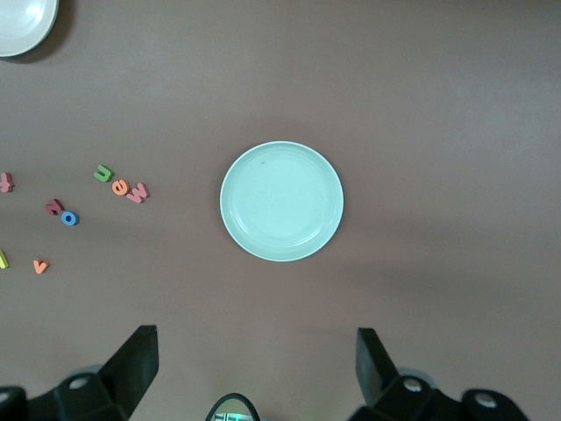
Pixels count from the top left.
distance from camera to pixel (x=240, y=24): 51 cm
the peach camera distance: not in view
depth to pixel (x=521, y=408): 64 cm
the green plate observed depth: 57 cm
